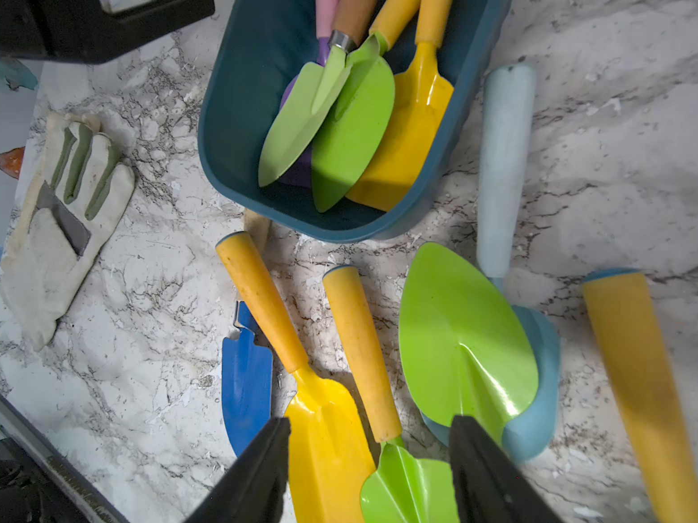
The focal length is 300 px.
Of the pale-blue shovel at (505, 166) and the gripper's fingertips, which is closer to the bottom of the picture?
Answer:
The gripper's fingertips
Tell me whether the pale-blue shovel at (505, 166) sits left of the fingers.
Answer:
No
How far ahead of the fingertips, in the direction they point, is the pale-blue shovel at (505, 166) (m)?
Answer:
0.098 m
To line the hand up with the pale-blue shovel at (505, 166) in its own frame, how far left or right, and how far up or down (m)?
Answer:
Right 0.072 m, then up 0.062 m
